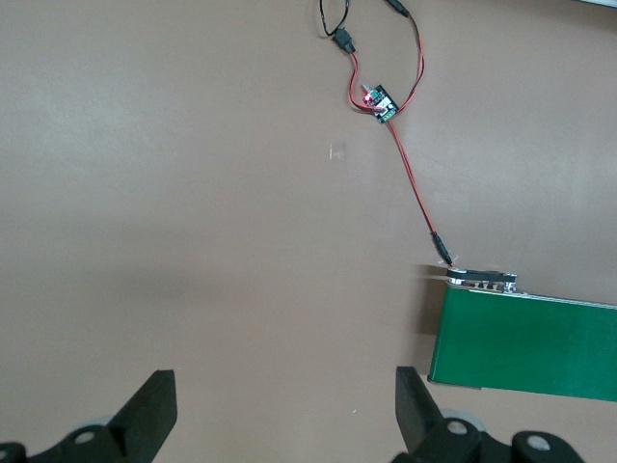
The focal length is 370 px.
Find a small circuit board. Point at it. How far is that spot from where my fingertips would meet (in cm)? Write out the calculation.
Where the fingertips would meet: pixel (288, 377), depth ≈ 16.4 cm
Small circuit board: pixel (376, 98), depth ≈ 56.8 cm
Ahead = object depth - fingertip depth = 56.8 - 16.4 = 40.4 cm
Right of the fingertips ≈ 10.9 cm
Down from the fingertips ≈ -27.1 cm
Straight-line distance = sqrt(ahead^2 + right^2 + down^2) = sqrt(40.4^2 + 10.9^2 + (-27.1)^2) = 49.9 cm
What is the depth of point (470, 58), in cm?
57.4
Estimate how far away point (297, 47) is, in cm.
55.9
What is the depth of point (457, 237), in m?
0.610
